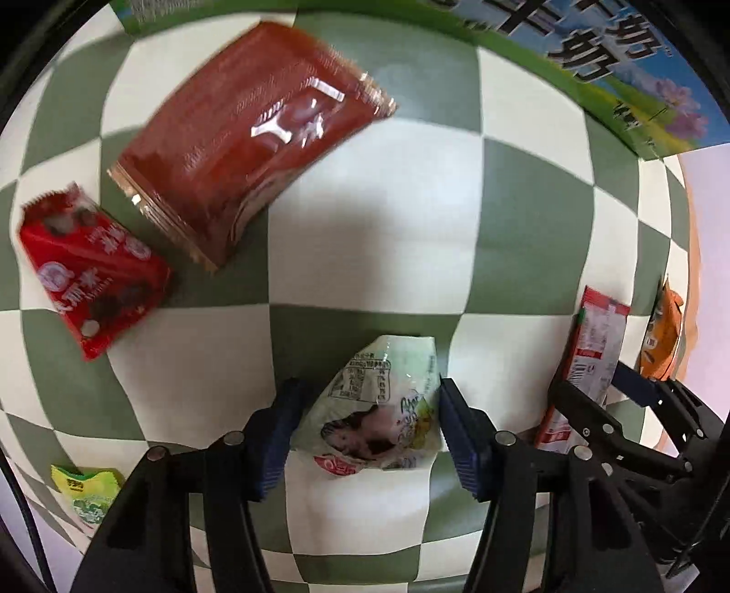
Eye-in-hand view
pixel (306, 413) camera range ... 10.5 cm.
camera-nearest of pixel (590, 290) and pixel (441, 201) ... Pixel (441, 201).
pixel (499, 299) camera distance ... 10.7 cm.
depth reading for pixel (487, 227) ... 9.8 cm.
pixel (581, 194) z distance from camera ... 10.3 cm.
camera-to-pixel (258, 405) distance ... 10.3 cm.
